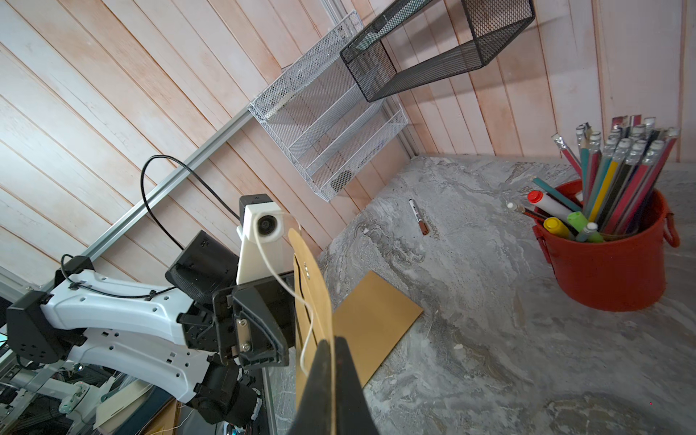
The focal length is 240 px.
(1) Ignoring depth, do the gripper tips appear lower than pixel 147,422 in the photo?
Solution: No.
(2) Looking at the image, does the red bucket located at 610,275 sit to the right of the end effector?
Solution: yes
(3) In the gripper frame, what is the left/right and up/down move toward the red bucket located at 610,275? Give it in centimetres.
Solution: The gripper should go 28.8 cm to the right and 7.9 cm down.
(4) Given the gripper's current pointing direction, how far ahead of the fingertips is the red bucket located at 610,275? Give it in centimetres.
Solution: That'd be 14.1 cm.
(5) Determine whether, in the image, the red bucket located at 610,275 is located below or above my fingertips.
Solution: The red bucket located at 610,275 appears above the fingertips in the image.
